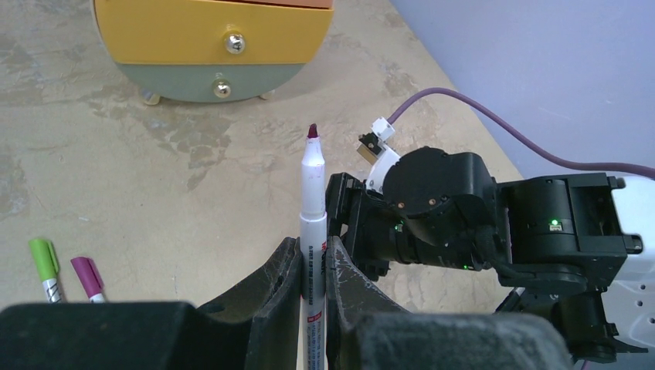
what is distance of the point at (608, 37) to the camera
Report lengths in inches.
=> The camera is 20.4 in from the point at (608, 37).
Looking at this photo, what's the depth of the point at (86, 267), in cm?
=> Roughly 31.8 cm.
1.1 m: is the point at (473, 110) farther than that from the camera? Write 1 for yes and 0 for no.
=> 0
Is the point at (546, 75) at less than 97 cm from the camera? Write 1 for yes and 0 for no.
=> 1
